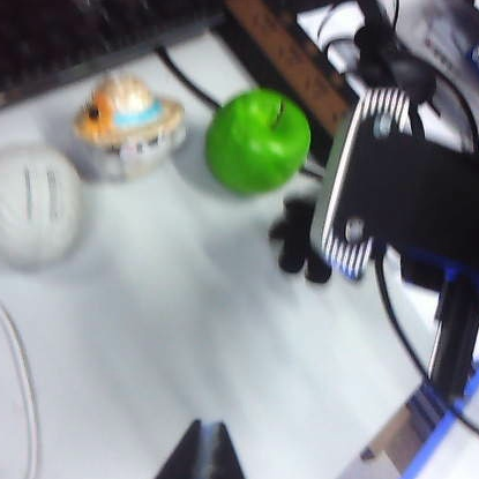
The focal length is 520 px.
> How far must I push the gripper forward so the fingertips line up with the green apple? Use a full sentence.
Measured along the approach axis, the fingertips are short of the green apple by 29.3 centimeters.
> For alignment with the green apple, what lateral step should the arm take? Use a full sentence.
The left/right displacement of the green apple relative to the tool tip is 0.6 centimeters to the right.
